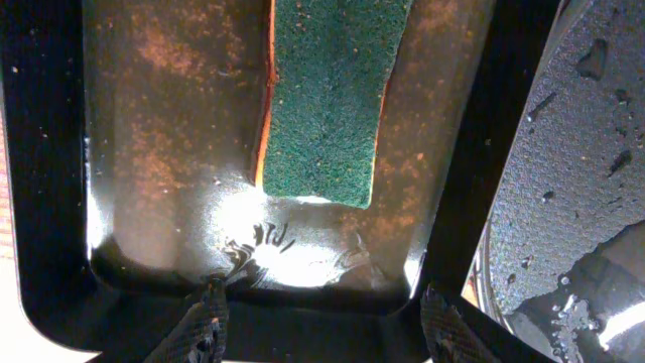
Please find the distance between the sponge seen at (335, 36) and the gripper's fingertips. roughly 4 in
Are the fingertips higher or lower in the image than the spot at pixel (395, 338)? higher
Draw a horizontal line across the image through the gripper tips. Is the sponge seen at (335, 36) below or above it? above
